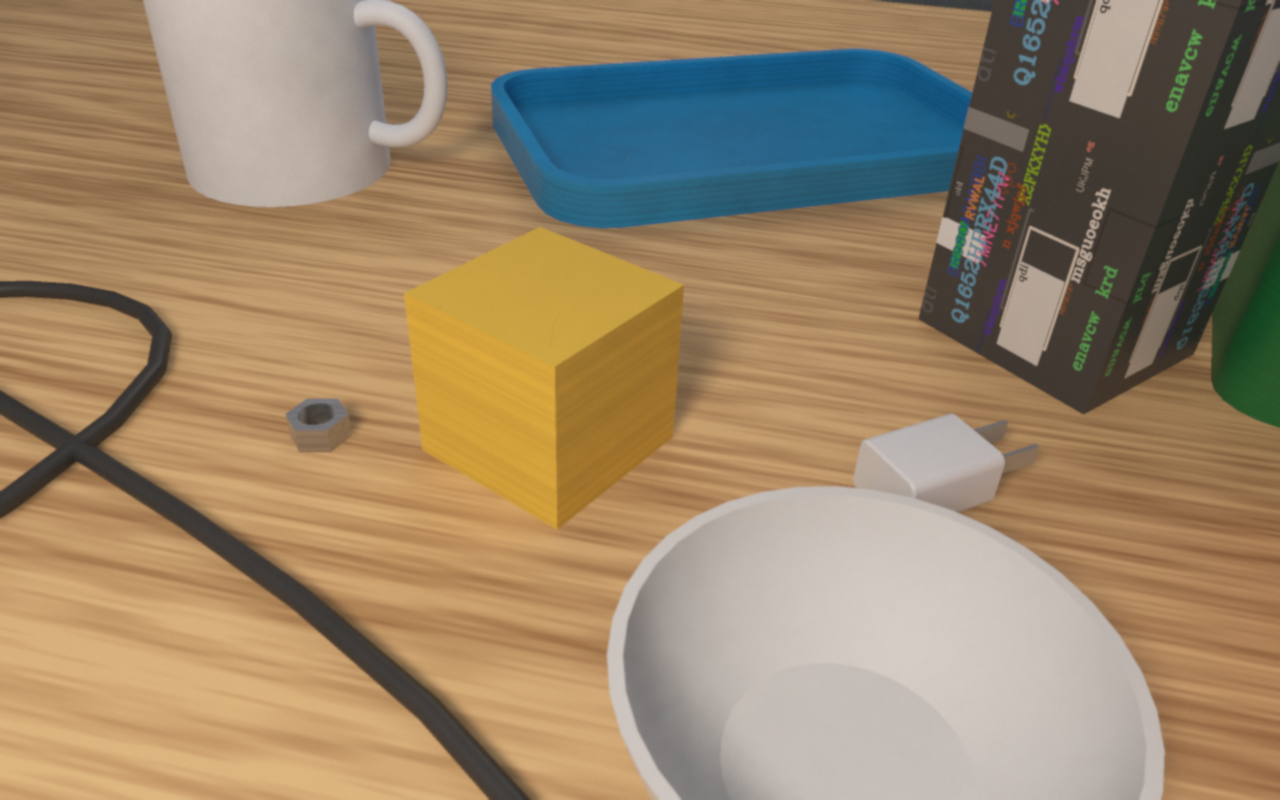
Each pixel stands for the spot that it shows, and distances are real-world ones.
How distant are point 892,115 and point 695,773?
1.420 feet

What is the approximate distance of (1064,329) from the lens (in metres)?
0.316

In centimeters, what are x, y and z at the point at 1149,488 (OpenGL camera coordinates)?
(15.2, -2.6, -29.2)

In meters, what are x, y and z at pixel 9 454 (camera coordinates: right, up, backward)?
(-0.184, -0.016, -0.284)

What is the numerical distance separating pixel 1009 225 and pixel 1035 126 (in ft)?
0.109

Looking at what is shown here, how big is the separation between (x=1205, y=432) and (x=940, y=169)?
189 mm

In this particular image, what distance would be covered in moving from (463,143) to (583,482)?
0.914 feet

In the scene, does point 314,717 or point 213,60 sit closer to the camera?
point 314,717

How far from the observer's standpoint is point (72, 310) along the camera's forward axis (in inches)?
13.75

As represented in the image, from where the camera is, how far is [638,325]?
0.260m

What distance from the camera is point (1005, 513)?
0.919ft

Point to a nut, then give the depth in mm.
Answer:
[318, 425], 287 mm

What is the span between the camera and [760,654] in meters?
0.226

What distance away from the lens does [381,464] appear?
0.942 ft

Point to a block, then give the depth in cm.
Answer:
(545,370), 23.9 cm

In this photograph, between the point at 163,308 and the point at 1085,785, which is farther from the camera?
the point at 163,308

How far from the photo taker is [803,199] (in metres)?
0.442

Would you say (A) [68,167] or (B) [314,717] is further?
(A) [68,167]

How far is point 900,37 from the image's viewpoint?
2.225 ft
